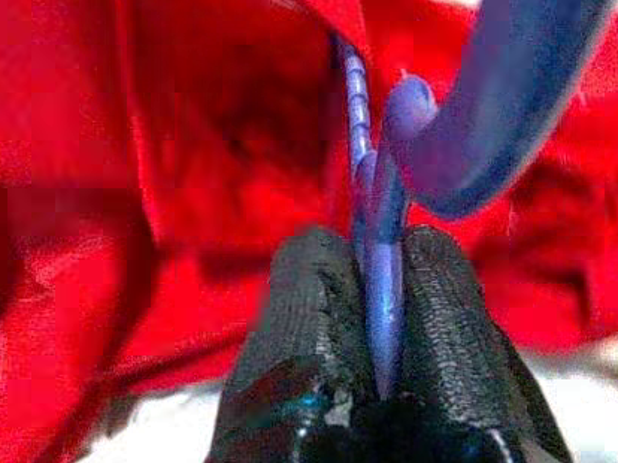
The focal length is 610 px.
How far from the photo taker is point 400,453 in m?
0.06

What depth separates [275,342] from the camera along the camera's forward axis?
6.7 cm

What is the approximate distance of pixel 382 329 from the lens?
0.07 meters

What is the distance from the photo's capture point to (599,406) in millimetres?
166

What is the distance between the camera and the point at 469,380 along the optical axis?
62 mm

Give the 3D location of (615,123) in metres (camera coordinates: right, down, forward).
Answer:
(0.102, -0.036, 0.199)

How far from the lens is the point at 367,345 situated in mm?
70

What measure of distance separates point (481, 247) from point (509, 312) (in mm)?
22

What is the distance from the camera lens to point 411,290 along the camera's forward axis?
0.239 feet

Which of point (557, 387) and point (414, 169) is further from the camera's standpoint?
point (557, 387)

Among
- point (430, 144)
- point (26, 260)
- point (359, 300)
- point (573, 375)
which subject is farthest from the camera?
point (26, 260)

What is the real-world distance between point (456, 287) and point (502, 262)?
11.6cm

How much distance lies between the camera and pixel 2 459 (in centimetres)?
21.8

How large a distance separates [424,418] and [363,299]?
18 millimetres

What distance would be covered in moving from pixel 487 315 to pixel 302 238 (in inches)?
1.08

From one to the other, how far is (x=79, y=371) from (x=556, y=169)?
17.2 centimetres

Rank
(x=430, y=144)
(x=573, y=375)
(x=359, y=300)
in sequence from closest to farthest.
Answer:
(x=430, y=144) → (x=359, y=300) → (x=573, y=375)

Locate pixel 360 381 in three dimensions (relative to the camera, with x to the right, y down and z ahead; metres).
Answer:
(0.005, 0.016, 0.064)

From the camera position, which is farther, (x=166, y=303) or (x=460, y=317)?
(x=166, y=303)

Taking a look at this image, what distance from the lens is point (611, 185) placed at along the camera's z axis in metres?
0.18

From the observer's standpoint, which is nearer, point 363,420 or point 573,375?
point 363,420

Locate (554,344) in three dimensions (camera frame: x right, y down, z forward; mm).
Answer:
(66, 31, 165)

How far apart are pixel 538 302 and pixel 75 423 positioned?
16.3cm
